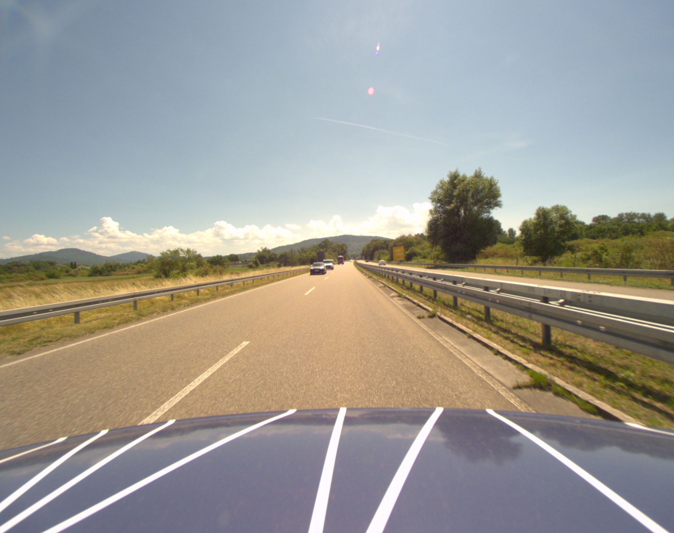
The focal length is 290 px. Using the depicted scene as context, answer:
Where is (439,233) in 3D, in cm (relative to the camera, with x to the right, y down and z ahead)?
(1579, -500, 4332)

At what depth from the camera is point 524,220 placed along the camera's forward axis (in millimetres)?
53123

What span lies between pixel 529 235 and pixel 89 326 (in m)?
59.5

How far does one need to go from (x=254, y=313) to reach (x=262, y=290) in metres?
7.79

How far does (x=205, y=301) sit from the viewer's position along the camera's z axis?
12584 millimetres

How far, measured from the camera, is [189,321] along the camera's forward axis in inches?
347

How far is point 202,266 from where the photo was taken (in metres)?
45.2

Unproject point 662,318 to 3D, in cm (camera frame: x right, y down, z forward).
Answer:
(828, 132, 704)

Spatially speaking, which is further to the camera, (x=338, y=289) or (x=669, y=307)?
(x=338, y=289)

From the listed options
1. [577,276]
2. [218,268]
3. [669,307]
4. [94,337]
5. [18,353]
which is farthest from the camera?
[218,268]

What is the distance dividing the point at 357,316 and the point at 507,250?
8056 cm

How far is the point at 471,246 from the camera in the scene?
4079cm

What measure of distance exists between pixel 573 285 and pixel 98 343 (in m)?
20.2

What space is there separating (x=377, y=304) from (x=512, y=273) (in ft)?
66.3

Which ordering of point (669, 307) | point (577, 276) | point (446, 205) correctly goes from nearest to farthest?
1. point (669, 307)
2. point (577, 276)
3. point (446, 205)

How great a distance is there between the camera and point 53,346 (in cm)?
627

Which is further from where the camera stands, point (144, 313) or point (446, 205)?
point (446, 205)

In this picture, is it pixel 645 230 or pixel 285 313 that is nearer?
pixel 285 313

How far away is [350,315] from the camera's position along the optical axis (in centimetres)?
877

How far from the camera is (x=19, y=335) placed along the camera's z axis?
7642 mm

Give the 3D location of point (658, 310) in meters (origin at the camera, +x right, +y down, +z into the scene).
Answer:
(9.20, 1.28, 7.94)

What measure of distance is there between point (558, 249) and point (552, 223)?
472 cm

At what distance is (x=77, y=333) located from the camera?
23.5 feet
